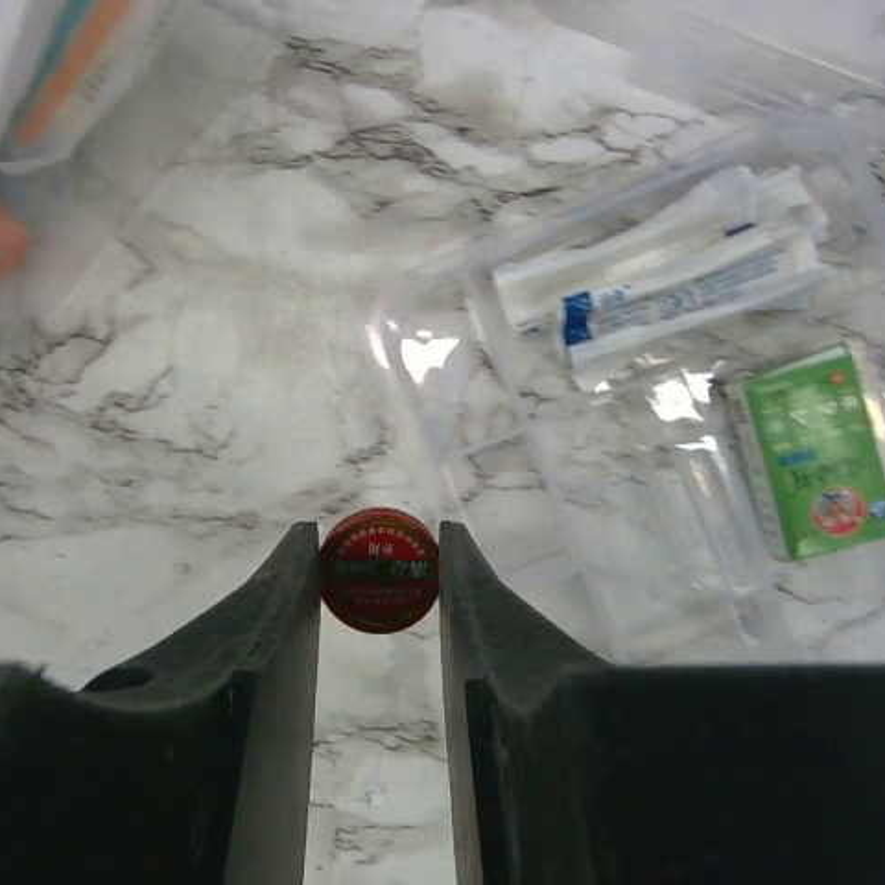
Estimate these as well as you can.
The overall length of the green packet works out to 2 inches.
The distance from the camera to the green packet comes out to 8 inches.
